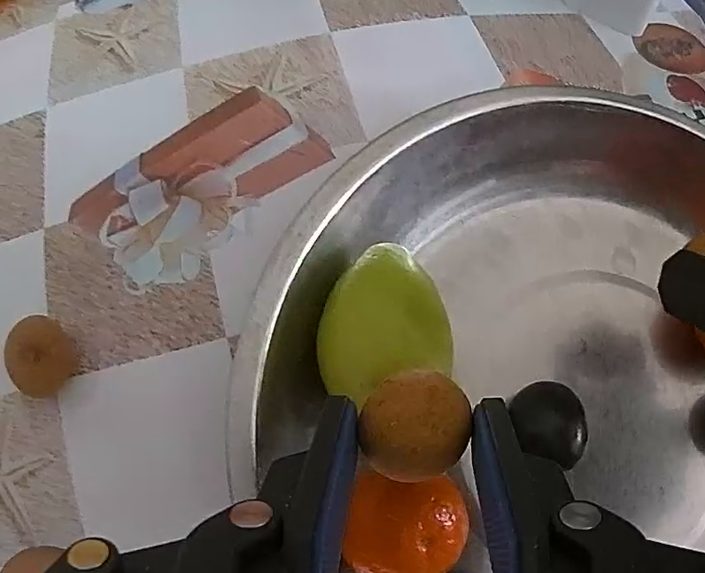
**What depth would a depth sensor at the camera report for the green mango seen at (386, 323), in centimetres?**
14.7 centimetres

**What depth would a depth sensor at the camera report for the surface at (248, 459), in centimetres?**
13.4 centimetres

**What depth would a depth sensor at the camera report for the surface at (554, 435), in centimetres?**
14.8 centimetres

